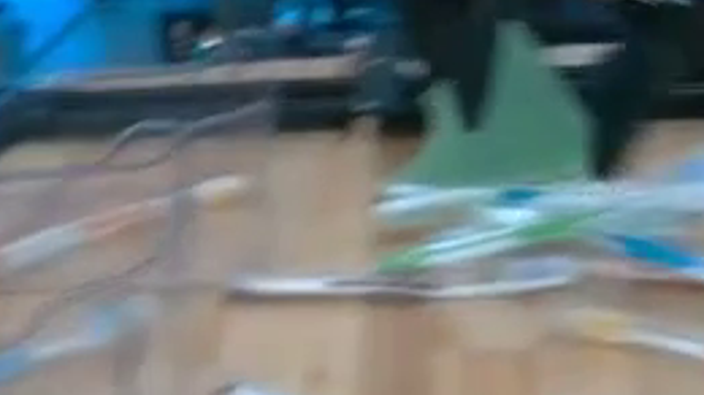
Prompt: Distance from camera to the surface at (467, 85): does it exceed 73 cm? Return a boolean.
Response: False

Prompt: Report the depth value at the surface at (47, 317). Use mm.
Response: Maybe 480 mm.

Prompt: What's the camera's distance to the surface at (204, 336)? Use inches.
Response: Somewhere near 18.1 in.

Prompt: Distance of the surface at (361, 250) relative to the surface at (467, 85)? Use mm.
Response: They're about 200 mm apart.

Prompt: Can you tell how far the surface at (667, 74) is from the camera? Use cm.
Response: About 38.9 cm.

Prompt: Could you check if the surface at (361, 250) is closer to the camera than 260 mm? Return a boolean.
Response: False

